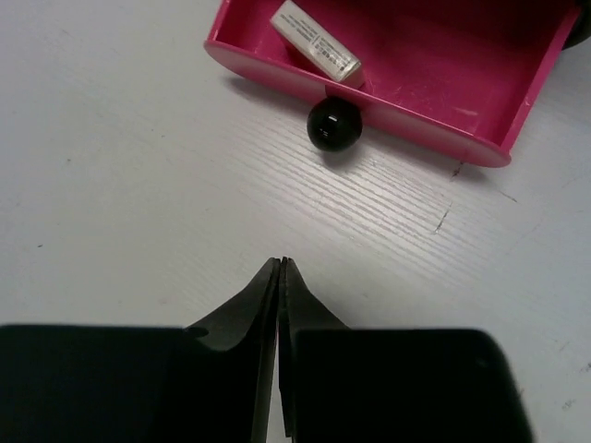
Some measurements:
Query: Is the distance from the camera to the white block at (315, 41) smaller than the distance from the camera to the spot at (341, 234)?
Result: yes
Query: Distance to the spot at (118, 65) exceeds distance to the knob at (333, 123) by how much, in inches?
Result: 3.1
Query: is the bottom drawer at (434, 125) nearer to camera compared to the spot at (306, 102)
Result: yes
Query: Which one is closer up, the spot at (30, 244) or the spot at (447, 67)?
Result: spot at (447, 67)
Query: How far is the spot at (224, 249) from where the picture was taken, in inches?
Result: 9.2
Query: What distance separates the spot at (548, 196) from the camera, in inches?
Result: 7.8
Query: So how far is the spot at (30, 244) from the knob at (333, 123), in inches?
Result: 9.5
